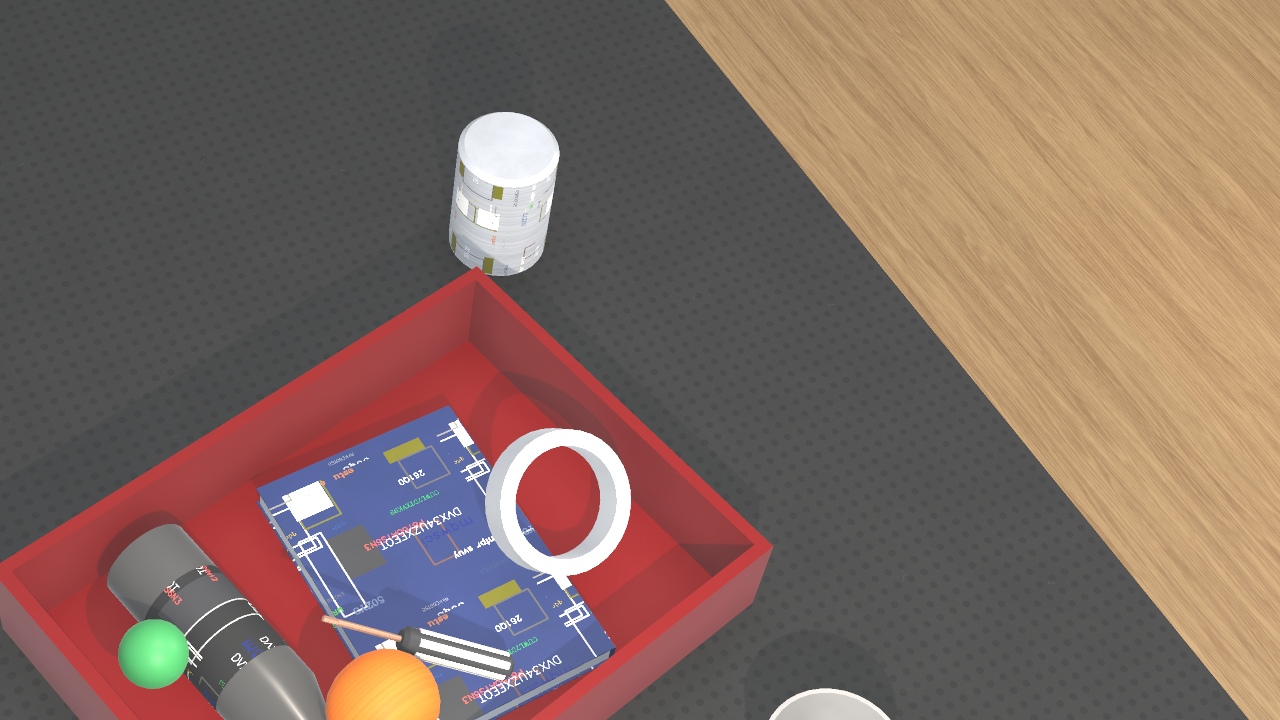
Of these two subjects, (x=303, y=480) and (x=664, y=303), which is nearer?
(x=303, y=480)

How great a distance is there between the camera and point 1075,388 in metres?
2.56

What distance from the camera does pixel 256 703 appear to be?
1.27 metres

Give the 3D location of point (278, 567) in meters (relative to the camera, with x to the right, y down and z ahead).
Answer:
(-0.244, 0.140, 1.395)

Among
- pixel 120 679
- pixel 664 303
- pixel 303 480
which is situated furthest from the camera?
pixel 664 303

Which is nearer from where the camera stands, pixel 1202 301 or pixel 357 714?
pixel 357 714

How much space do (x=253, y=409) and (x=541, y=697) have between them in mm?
271

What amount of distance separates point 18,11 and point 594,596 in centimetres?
69.2

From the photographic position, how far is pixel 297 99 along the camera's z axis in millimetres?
1654

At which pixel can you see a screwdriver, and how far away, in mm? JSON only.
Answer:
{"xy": [443, 650], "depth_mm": 1299}

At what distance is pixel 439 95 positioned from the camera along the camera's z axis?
1.68m

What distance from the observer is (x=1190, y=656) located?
4.791 feet

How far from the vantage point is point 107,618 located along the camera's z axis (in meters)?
1.35

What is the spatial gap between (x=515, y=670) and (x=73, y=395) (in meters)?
0.38

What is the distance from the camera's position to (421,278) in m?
1.56

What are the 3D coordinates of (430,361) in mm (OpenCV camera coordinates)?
(-153, 1, 1510)

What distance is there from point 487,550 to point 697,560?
0.15m

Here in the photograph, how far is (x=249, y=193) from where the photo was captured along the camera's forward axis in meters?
1.59
